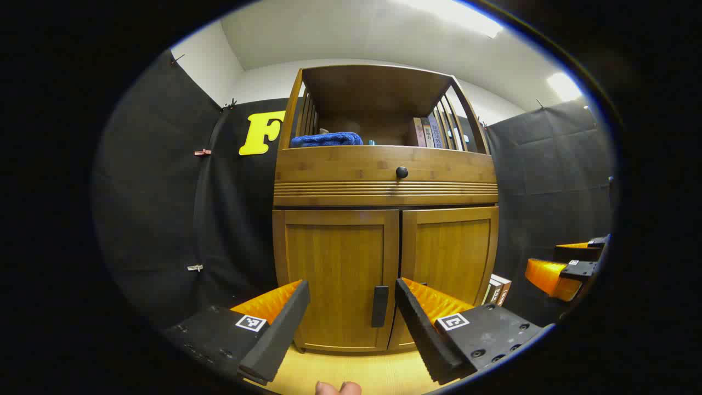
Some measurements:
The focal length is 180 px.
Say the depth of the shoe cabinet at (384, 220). 14.2 inches
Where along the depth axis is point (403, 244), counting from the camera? 14.0 inches
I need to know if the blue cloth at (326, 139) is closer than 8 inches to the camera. No
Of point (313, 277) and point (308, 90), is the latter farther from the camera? Yes
